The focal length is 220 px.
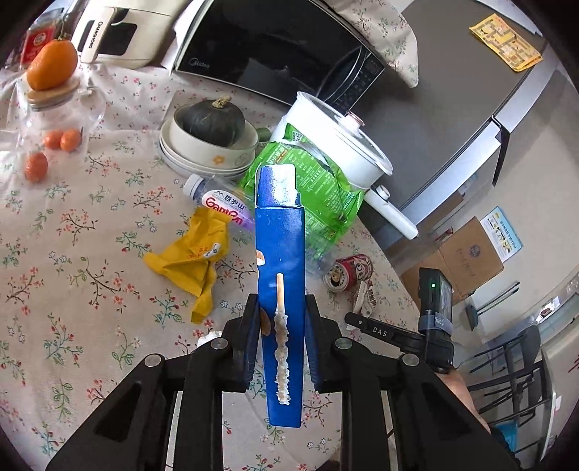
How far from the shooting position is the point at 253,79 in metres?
0.366

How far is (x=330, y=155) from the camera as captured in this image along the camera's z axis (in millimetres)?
326

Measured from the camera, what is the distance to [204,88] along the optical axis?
0.363 metres

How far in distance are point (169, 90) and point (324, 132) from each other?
1.052ft

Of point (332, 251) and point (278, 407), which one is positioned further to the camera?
point (332, 251)

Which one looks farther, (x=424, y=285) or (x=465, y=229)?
(x=465, y=229)

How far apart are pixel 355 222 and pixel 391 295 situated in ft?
0.685

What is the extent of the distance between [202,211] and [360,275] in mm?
252

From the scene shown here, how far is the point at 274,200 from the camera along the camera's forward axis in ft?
0.330

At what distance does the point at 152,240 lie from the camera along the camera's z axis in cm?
23.4

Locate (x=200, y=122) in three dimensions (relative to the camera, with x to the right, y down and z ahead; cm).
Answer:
(-12.1, -17.9, 27.5)

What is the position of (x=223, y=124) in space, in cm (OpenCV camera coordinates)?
(-8.8, -17.7, 28.7)

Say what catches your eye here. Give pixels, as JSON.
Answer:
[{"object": "bench", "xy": [91, 254]}]

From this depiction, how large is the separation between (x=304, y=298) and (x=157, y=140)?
1.310ft

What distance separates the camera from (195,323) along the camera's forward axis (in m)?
0.211

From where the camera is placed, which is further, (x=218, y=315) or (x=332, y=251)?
(x=332, y=251)

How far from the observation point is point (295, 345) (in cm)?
10.3

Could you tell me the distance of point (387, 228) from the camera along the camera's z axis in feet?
2.096
